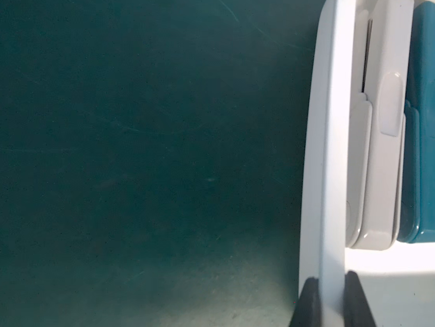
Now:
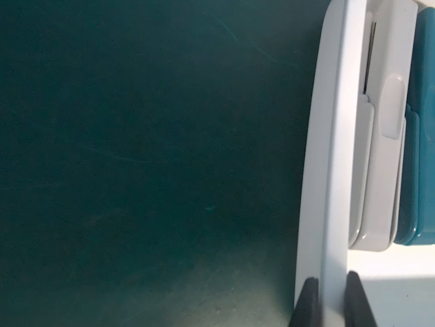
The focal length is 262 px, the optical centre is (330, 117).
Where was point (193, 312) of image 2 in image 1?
[194, 276]
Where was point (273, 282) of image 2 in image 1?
[273, 254]
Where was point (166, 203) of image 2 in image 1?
[170, 172]
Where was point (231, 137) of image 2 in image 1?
[232, 113]
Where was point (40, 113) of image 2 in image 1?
[58, 84]
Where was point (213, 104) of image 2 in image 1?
[215, 82]
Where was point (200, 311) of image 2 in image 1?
[201, 276]
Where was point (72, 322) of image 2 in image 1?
[83, 275]
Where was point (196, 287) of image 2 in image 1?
[197, 253]
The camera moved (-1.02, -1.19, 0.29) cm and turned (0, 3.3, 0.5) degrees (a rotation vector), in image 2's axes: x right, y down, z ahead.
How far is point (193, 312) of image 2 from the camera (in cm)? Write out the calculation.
Match in image 1: (194, 276)
Lens distortion: small, but non-square pixels can throw off triangulation
Depth ≈ 12.7 cm
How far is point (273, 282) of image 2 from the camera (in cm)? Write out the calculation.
Match in image 1: (273, 254)
Lens distortion: small, but non-square pixels can throw off triangulation
Depth ≈ 14.4 cm
